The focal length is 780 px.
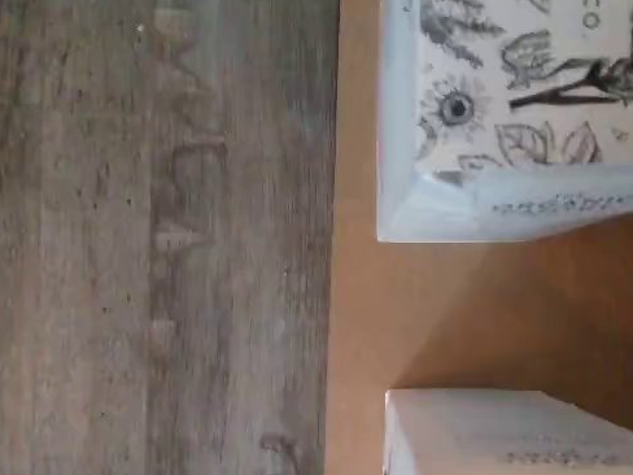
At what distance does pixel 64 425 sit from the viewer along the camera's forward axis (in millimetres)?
398

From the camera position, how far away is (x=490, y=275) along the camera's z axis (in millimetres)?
328

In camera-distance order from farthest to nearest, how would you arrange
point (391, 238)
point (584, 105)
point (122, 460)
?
1. point (122, 460)
2. point (391, 238)
3. point (584, 105)

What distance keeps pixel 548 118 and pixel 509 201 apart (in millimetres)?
22

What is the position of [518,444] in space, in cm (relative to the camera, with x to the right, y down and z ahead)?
(4.7, 4.9, 18.0)

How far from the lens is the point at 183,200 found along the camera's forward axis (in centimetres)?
40.6

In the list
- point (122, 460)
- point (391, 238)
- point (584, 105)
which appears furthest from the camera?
point (122, 460)

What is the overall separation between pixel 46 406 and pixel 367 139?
212 millimetres

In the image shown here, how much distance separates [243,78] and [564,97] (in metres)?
0.28

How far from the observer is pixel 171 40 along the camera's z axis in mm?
412

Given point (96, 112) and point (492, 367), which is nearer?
point (492, 367)

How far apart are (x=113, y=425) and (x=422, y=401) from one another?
7.42 inches

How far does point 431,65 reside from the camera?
151mm

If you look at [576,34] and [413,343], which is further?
[413,343]

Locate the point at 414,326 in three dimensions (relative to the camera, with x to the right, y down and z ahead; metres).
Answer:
(0.041, 0.038, 0.328)

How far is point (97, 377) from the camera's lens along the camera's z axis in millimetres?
399

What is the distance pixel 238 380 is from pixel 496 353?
0.14 metres

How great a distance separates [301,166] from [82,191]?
0.365 ft

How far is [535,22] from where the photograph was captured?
0.15m

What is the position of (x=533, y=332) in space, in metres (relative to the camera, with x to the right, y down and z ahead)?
(0.092, 0.040, 0.324)

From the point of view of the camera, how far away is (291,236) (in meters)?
0.40

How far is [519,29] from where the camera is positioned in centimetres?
14.8

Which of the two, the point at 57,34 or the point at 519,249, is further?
the point at 57,34
